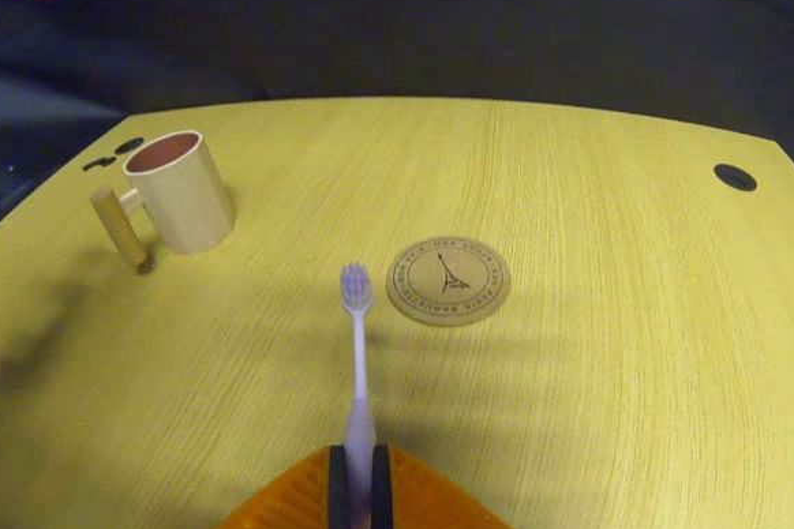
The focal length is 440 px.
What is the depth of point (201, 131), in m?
0.588
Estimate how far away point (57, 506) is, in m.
0.208
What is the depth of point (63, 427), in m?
0.259
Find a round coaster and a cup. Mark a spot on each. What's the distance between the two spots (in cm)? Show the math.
Round coaster: pixel (445, 274), depth ≈ 30.6 cm
Cup: pixel (179, 192), depth ≈ 33.4 cm
Difference across the image ≈ 21.7 cm
Depth difference = 33.4 - 30.6 = 2.8 cm
Total distance = √(difference across the image² + depth difference²) = √(21.7² + 2.8²) = 21.9 cm
